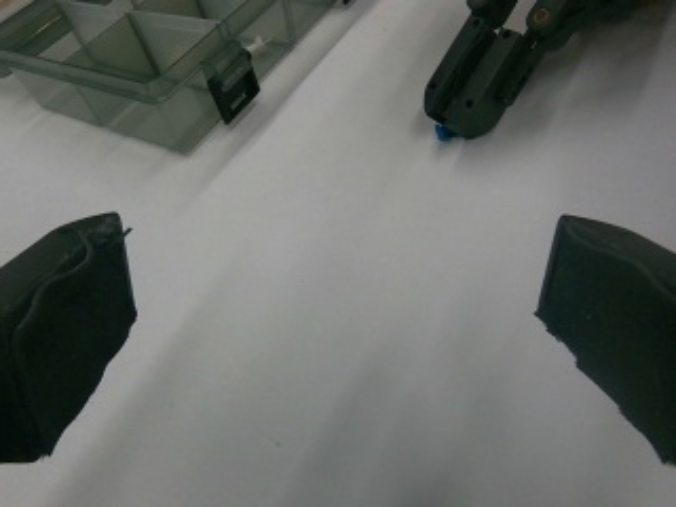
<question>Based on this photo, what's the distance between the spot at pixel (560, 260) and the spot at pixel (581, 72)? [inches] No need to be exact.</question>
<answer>Approximately 7 in.</answer>
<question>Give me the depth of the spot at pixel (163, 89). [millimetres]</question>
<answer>189 mm, roughly.</answer>
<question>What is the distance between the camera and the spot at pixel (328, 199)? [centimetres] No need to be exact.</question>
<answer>It's about 19 cm away.</answer>
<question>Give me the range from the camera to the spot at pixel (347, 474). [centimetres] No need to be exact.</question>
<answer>Roughly 13 cm from the viewpoint.</answer>
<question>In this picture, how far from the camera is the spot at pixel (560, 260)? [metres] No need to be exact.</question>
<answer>Looks like 0.09 m.</answer>
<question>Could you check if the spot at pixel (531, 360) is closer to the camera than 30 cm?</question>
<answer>yes</answer>
